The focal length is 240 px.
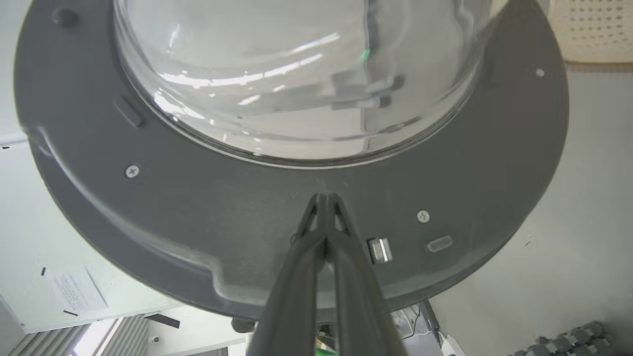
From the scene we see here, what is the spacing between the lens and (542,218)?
48.7 centimetres

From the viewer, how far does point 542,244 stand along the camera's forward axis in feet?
1.608

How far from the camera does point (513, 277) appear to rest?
1.870 ft

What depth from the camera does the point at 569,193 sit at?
427 mm

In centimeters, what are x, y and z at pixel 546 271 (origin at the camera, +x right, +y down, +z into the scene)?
(48.6, 16.0, 48.2)

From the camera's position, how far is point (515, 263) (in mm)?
564

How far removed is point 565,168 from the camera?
1.415ft

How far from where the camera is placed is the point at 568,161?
1.390ft

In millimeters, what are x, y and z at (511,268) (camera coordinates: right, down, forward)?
(481, 179, 573)

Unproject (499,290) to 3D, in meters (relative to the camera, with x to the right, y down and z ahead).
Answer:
(0.485, 0.251, 0.616)

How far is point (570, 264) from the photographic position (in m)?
0.431

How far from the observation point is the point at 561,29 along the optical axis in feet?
1.311
